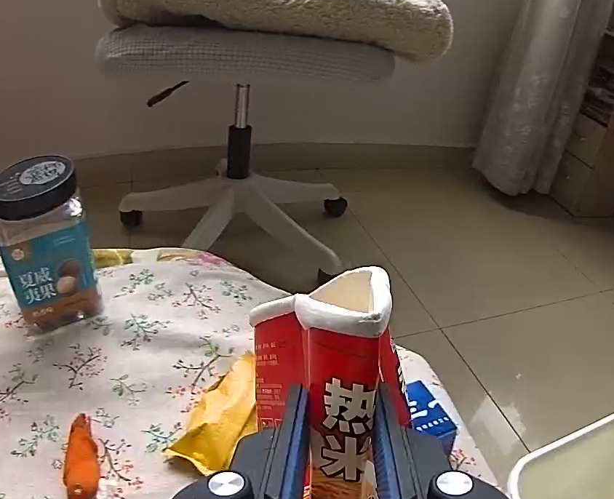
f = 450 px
The blue box at x=430, y=419 is at a depth of 33 cm.
The orange scrap at x=84, y=455 and the bin at x=604, y=462 sit about 54 cm from each other.
Seen from the camera, the bin at x=604, y=462 lies at a depth of 39 cm.
